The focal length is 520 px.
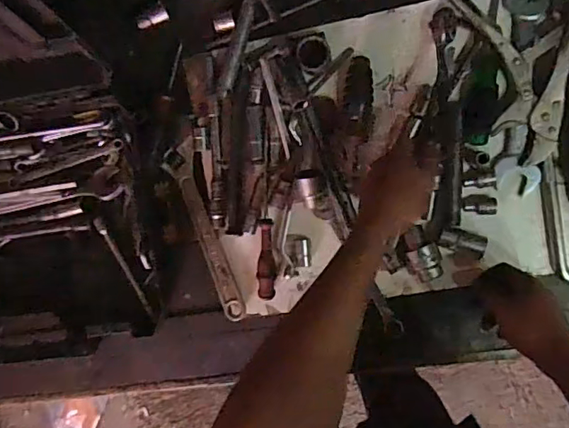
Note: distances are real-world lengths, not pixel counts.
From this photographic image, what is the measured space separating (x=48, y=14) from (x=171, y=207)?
27.7 centimetres

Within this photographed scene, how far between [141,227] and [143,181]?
6.1cm

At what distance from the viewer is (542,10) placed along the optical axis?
611mm

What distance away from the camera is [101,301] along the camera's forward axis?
74.8 centimetres

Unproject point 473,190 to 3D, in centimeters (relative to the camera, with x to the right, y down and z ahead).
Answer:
(23.7, -2.9, 65.1)

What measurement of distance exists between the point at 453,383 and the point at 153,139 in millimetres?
1046

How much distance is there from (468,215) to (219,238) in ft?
1.056

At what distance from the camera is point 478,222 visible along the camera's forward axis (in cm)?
64.9

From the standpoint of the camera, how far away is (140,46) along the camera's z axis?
2.190ft

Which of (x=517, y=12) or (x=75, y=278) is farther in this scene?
(x=75, y=278)

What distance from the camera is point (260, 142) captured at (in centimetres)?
66.4

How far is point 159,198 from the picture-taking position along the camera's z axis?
69.4 centimetres

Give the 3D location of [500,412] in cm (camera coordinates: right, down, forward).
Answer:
(54.0, 49.4, 129.9)

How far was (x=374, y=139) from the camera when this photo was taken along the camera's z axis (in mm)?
653

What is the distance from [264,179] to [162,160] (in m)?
0.139

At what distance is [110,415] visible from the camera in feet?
5.069

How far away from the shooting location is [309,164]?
0.661 meters

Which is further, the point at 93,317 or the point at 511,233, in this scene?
the point at 93,317

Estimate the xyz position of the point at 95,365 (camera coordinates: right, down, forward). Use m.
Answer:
(-0.267, 0.214, 0.736)

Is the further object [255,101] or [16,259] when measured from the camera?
[16,259]

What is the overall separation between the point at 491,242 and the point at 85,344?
54.7 cm
